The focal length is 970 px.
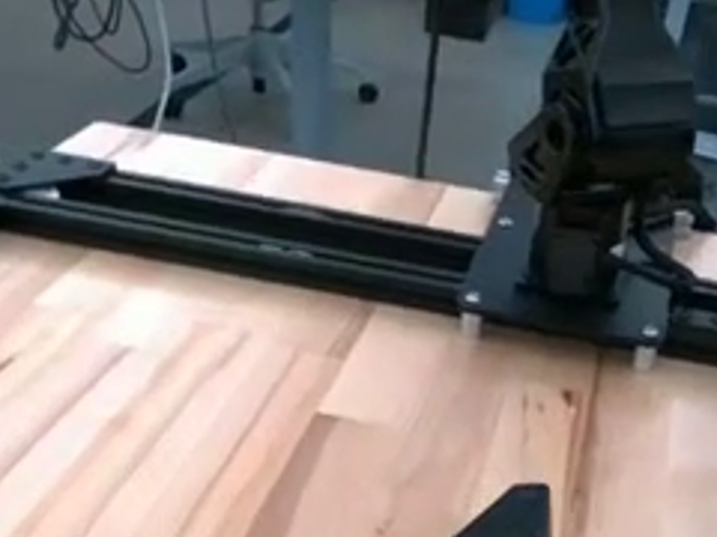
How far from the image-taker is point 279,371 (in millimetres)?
546

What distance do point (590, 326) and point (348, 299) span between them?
152 millimetres

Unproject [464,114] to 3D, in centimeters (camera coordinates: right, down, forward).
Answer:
(34.7, -48.3, 312.2)

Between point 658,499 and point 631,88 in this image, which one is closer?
point 658,499

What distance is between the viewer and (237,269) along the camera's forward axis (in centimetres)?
63.5

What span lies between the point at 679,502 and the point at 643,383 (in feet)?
0.339

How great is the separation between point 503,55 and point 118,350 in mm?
3288

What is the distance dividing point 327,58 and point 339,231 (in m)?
1.913

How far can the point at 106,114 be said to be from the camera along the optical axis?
10.024ft

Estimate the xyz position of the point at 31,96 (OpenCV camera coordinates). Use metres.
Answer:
(-0.931, -0.492, 3.154)

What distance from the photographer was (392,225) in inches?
26.39

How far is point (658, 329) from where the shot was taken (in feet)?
1.821

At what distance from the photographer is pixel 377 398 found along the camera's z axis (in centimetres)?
52.6

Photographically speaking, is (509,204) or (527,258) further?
(509,204)

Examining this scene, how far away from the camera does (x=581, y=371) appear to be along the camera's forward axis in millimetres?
552

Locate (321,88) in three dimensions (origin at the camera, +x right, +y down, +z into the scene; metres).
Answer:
(-0.077, -0.447, 2.548)

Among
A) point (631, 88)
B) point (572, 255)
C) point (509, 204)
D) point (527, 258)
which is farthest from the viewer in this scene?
point (509, 204)

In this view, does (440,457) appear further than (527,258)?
No

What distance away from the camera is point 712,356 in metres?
0.560

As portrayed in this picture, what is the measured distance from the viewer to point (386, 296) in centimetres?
60.9

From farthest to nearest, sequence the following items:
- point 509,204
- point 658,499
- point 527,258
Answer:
1. point 509,204
2. point 527,258
3. point 658,499

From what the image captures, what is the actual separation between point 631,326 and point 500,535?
492mm

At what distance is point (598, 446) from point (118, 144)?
1.490ft
